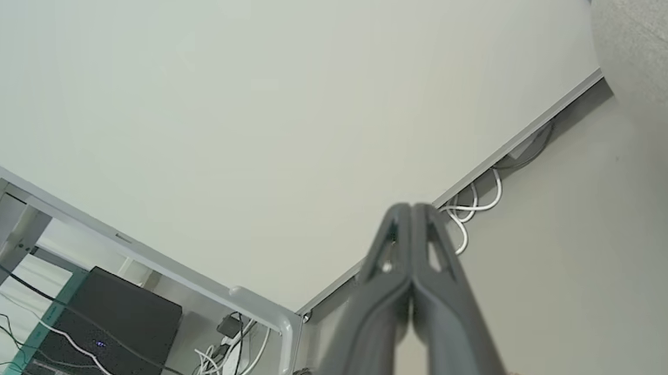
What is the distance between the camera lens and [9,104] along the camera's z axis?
810 millimetres

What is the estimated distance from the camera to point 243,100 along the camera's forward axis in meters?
0.769

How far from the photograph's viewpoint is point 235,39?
0.710 metres

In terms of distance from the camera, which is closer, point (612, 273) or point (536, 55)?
point (612, 273)

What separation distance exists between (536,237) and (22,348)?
1724 mm

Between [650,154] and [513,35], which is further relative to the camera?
[513,35]

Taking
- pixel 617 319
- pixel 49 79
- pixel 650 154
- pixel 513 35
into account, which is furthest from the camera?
pixel 49 79

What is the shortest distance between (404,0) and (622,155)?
1.423 ft

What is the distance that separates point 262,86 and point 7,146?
486 millimetres

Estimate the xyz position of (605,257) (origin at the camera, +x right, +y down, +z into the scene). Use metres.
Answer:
(0.389, 0.101, 0.553)

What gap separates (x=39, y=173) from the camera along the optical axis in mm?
889

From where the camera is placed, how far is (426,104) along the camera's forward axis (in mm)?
744

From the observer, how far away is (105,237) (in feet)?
3.152

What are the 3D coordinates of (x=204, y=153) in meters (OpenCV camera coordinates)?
(-0.235, -0.062, 0.838)

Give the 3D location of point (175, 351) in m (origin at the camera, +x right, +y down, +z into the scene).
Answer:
(-0.701, 0.737, 2.027)

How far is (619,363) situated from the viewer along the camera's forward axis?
1.507ft

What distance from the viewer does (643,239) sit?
51.8cm

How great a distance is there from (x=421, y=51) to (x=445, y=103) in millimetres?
103

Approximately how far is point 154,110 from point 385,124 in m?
0.398

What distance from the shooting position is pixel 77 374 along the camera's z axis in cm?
176.5

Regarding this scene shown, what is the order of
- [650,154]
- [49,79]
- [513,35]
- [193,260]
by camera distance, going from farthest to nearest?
1. [193,260]
2. [49,79]
3. [513,35]
4. [650,154]

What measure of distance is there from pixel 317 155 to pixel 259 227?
222 mm

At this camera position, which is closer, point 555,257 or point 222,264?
point 555,257
